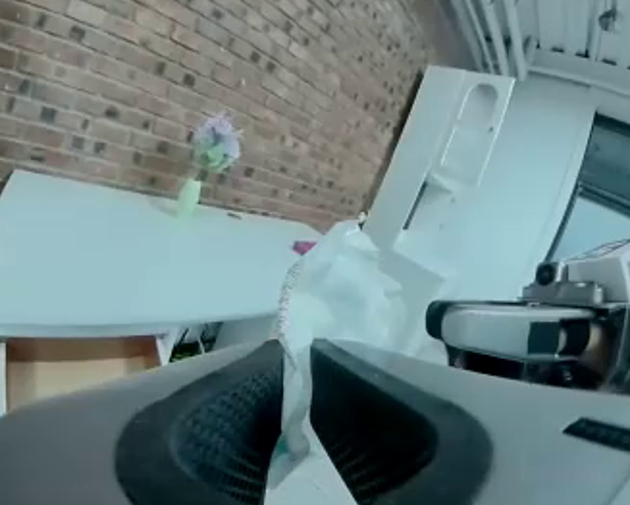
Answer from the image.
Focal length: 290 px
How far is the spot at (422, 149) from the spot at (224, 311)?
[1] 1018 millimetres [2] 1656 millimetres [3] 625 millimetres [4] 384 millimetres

[2]

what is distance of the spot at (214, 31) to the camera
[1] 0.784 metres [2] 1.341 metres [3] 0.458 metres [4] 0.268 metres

[1]

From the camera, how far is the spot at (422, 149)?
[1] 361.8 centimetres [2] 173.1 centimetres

[2]

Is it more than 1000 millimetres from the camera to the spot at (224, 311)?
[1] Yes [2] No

[2]

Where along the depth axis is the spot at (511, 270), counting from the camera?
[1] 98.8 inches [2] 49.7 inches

[1]

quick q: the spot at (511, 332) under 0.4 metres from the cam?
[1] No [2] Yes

[2]

